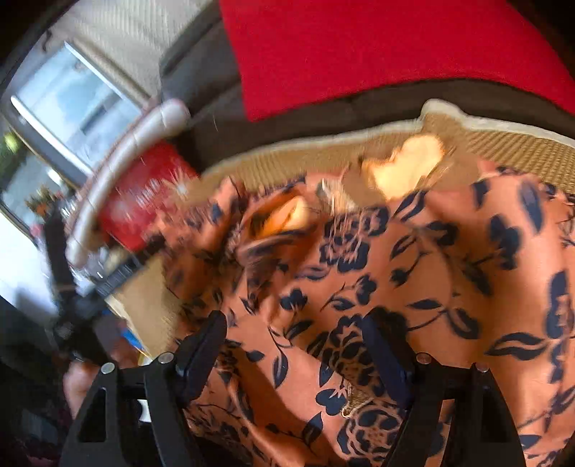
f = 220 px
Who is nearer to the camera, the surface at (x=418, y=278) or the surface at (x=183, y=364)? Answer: the surface at (x=183, y=364)
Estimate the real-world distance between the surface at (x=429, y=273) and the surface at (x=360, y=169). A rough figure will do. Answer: 0.14 metres
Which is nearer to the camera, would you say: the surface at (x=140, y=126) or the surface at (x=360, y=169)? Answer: the surface at (x=360, y=169)
